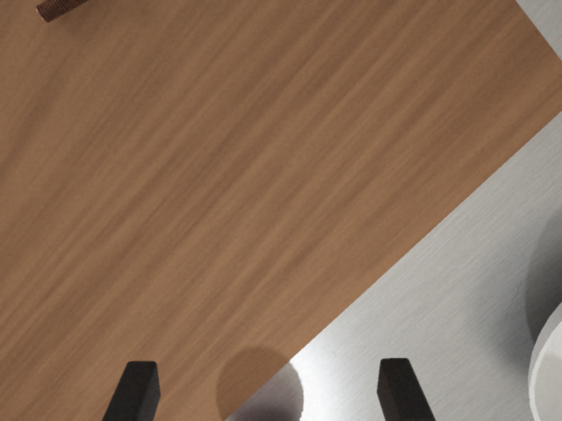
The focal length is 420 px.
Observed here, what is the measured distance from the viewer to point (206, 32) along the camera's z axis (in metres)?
0.202

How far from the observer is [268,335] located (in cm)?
26.9

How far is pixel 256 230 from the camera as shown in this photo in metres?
0.242

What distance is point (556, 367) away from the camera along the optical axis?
289 mm

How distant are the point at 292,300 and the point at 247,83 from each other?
0.131m

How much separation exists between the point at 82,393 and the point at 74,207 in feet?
0.431

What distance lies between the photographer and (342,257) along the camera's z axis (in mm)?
252

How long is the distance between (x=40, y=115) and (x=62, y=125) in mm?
11

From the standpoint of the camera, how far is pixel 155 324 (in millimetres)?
261

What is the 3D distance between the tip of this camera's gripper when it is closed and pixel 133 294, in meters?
0.161

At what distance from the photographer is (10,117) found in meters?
0.210

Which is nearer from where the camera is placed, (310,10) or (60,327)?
(310,10)

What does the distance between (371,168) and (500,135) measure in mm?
72

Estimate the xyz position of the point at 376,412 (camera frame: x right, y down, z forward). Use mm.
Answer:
(68, 144, 301)

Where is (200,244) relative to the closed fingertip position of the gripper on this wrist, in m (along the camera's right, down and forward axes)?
(-0.043, -0.026, 0.128)

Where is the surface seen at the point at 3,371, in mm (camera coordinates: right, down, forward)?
(-174, 101, 266)

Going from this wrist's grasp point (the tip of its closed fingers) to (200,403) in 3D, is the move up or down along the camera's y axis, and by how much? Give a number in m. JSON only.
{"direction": "down", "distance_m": 0.086}

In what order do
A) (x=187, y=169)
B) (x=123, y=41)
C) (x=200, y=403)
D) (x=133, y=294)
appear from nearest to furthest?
(x=123, y=41) < (x=187, y=169) < (x=133, y=294) < (x=200, y=403)

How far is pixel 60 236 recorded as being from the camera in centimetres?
23.5

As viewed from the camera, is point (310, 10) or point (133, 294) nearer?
point (310, 10)

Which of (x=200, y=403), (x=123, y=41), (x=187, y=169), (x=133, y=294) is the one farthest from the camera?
(x=200, y=403)

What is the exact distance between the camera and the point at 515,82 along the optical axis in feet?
0.722

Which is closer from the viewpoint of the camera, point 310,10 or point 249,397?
point 310,10

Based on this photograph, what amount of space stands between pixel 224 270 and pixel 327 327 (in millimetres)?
78

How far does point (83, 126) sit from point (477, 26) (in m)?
0.202

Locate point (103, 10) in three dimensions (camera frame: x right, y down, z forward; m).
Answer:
(-0.082, -0.093, 0.195)
